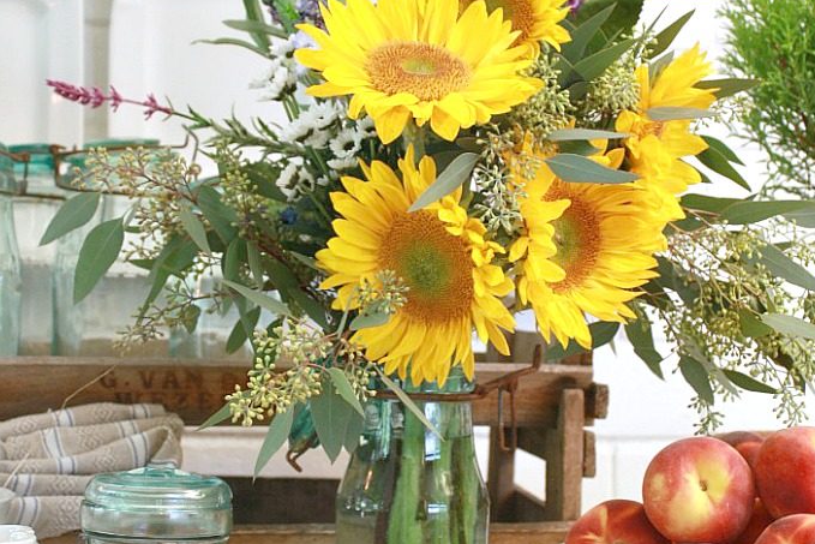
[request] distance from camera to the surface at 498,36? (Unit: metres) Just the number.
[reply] 1.22
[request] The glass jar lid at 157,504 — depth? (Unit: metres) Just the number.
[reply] 1.25
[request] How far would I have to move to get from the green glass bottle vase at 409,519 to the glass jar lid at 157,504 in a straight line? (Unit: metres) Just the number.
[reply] 0.18
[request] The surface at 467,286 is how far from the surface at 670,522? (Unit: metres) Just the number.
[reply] 0.21
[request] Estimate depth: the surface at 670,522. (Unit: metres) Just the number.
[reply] 1.30
